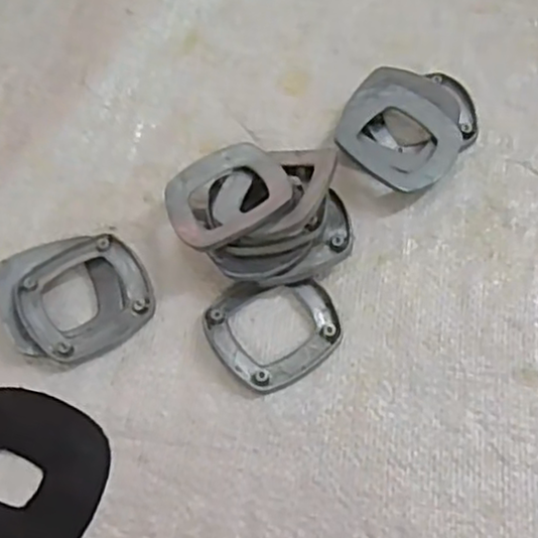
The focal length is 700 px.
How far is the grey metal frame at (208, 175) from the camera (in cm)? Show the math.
Edge pixels: (171, 224), (280, 165)
Physical size ≈ 6.3 cm
Size in the image = √((280 − 171)² + (224 − 165)²) = 124 px
Distance from the camera = focal length × physical size / size in the image = 700 × 6.3 / 124 = 35.6 cm
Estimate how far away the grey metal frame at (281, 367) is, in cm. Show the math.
Edge pixels: (204, 331), (341, 331)
Physical size ≈ 6.7 cm
Size in the image = 341 − 204 = 137 px
Distance from the camera = focal length × physical size / size in the image = 700 × 6.7 / 137 = 34.2 cm
